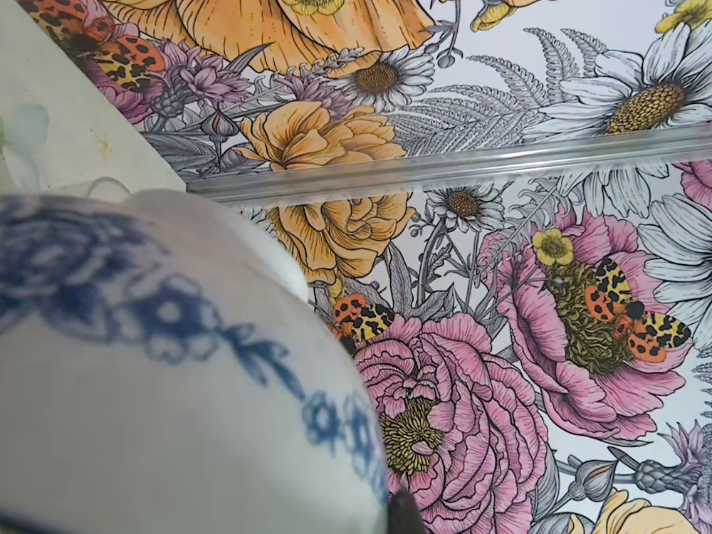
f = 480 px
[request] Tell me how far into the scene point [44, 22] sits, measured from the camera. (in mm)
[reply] 455 mm.
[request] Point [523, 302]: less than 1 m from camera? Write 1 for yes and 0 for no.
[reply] 1
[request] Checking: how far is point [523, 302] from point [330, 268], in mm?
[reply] 301 mm.
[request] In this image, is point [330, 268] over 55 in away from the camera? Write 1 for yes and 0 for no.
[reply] 0
